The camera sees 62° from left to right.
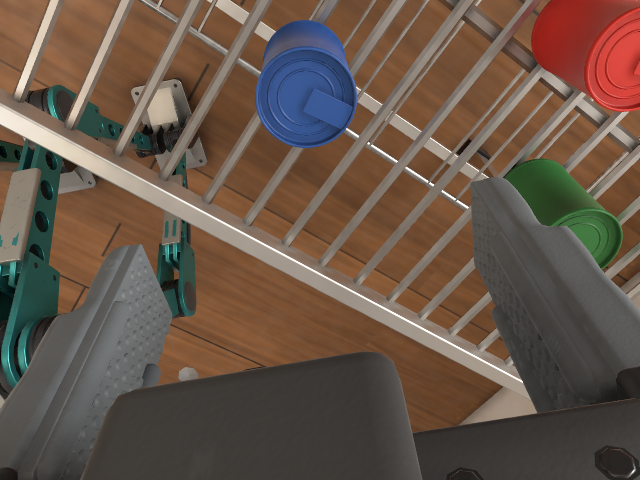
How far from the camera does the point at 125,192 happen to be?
52.12 inches

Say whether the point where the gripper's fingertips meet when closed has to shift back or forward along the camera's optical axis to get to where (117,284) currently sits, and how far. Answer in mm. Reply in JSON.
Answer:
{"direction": "back", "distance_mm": 21}

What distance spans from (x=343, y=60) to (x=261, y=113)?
5.3cm

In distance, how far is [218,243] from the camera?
1.412 meters

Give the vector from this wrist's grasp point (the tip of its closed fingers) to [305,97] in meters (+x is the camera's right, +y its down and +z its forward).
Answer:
(-0.005, -0.079, 0.124)

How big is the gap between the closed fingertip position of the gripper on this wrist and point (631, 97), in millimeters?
229

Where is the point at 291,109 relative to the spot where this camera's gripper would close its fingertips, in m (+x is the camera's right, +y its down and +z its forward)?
(-0.013, -0.074, 0.127)

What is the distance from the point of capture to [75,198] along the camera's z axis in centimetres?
132.8

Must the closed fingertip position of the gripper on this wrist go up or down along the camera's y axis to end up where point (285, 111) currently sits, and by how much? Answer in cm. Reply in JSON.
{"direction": "up", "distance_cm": 7.3}

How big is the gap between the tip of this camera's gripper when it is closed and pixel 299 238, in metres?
1.255

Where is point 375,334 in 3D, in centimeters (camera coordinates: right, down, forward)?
(16.7, 28.4, 160.0)

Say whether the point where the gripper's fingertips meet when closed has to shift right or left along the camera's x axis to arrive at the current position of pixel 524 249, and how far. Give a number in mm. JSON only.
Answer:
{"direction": "right", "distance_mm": 47}

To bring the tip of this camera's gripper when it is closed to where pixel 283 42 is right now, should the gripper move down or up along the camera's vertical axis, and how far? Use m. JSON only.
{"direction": "up", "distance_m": 0.112}

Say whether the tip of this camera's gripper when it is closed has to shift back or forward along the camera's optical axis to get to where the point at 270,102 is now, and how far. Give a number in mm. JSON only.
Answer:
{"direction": "forward", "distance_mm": 124}

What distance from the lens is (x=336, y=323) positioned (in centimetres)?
157.2

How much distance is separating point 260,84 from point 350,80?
47 millimetres

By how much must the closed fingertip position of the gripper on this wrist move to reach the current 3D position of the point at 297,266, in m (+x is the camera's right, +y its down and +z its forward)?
(-0.015, 0.017, 0.256)

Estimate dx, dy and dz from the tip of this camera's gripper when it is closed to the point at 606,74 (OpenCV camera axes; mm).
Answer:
(154, -91, 122)

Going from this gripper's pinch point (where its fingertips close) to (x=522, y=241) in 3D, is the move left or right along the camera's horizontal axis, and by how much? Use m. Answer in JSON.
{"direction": "right", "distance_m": 0.048}

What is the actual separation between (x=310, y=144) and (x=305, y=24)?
0.272 feet
